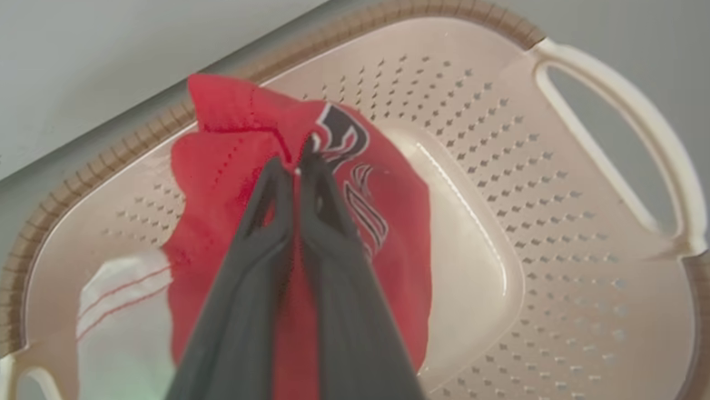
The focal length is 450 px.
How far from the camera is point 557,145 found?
0.907 ft

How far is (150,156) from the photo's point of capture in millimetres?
220

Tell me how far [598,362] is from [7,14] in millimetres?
358

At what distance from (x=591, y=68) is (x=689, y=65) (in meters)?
0.248

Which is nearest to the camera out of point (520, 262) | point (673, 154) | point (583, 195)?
point (673, 154)

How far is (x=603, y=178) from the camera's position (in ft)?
0.849

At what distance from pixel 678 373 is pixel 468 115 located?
0.587 ft

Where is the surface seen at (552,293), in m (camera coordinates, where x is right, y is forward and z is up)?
(0.135, 0.336, -0.063)

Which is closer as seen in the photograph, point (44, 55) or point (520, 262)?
point (44, 55)

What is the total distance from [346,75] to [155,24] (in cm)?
11.9

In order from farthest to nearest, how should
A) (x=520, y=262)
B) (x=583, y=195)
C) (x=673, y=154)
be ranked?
1. (x=520, y=262)
2. (x=583, y=195)
3. (x=673, y=154)

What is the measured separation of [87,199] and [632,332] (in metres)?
0.296

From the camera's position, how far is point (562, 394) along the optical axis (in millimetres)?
277

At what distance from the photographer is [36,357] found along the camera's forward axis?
19.3cm

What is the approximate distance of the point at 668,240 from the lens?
23.7cm

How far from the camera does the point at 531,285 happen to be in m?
0.356

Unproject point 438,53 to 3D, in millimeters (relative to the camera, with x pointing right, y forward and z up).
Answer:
(49, 262, 86)

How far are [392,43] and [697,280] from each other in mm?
186

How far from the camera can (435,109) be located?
33.0 centimetres

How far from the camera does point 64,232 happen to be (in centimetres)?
21.1

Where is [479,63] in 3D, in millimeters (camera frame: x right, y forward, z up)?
(74, 267, 81)

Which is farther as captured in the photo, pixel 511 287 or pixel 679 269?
pixel 511 287
